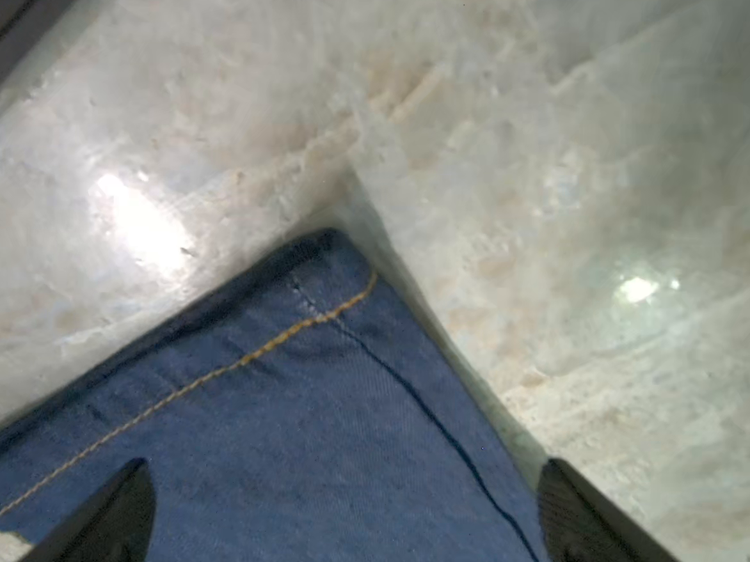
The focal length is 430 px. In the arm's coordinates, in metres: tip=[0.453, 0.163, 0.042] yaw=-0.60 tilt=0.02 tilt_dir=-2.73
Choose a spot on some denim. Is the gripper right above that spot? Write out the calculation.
Denim: pixel (338, 483)
Spot straight below the gripper: (347, 376)
Offset right in the picture: about -0.003 m
Offset up in the picture: about -0.046 m
Picture right, in the arm's axes = (cos(yaw), sin(yaw)) = (cos(-0.60), sin(-0.60)) = (0.825, -0.565)
Picture up, in the arm's axes = (-sin(yaw), cos(yaw)) = (0.565, 0.825)
Move = offset right * picture right + offset up * picture up = -0.003 * (0.825, -0.565) + (-0.046) * (0.565, 0.825) = (-0.028, -0.036) m
Target = tip + move = (0.453, 0.163) + (-0.028, -0.036) = (0.425, 0.127) m
Length of the move = sqrt((-0.028)^2 + (-0.036)^2) = 0.046 m
Lined up (within 0.02 m)? 0.046 >= 0.02, so no
